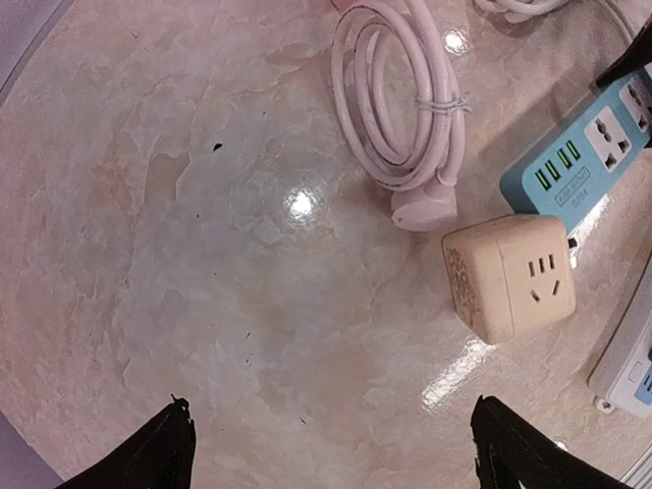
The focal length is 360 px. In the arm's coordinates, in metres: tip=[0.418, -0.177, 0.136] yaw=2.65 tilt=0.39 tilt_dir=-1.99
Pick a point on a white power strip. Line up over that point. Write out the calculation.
White power strip: pixel (621, 379)
Spot straight below the gripper: (336, 312)
Error right in the picture ≈ 0.212 m
Error up in the picture ≈ -0.061 m
Picture right, in the arm's axes = (cos(yaw), sin(yaw)) = (cos(2.65), sin(2.65)) = (-0.882, 0.472)
Picture up, in the arm's axes = (-sin(yaw), cos(yaw)) = (-0.472, -0.882)
Move = error right × picture right + error up × picture up = 0.212 × (-0.882, 0.472) + (-0.061) × (-0.472, -0.882) = (-0.158, 0.154) m
New position = tip + move = (0.418, -0.177) + (-0.158, 0.154) = (0.260, -0.023) m
Distance to move = √((-0.158)² + 0.154²) = 0.221 m
Lined up before the move (within 0.02 m)? 0.221 ≥ 0.02, so no
